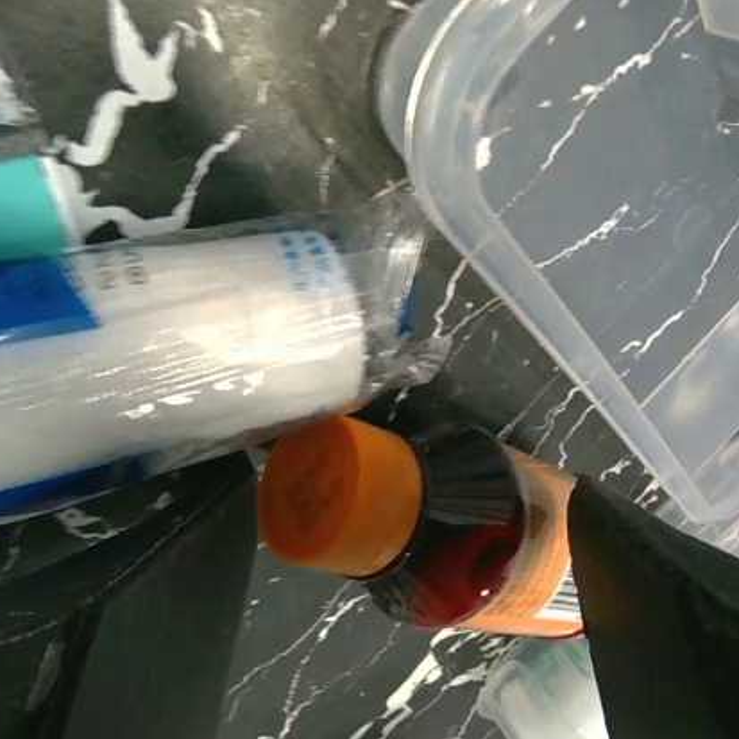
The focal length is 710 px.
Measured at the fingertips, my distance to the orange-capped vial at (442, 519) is 1.8 centimetres.
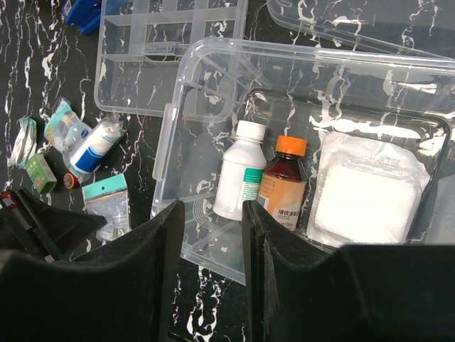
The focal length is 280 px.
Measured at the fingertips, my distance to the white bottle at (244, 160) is 13.2 centimetres.
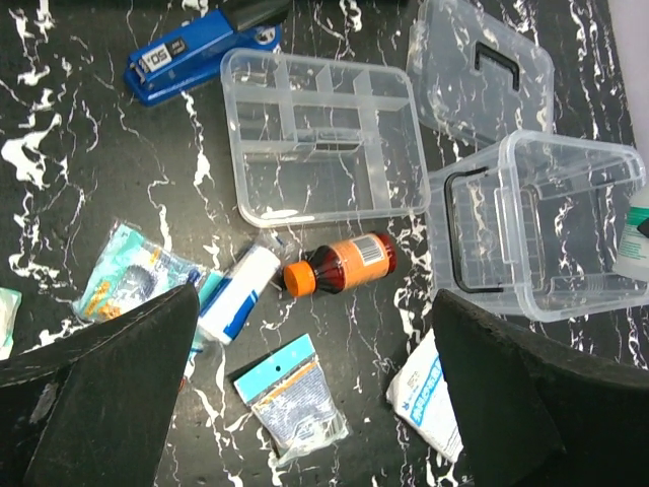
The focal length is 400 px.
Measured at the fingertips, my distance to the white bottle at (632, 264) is 29.9 centimetres.
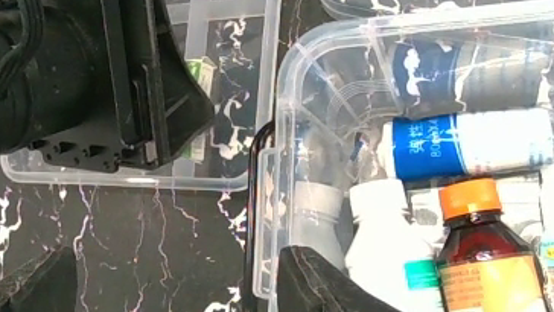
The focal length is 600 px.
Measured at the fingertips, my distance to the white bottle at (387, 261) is 17.9 centimetres.
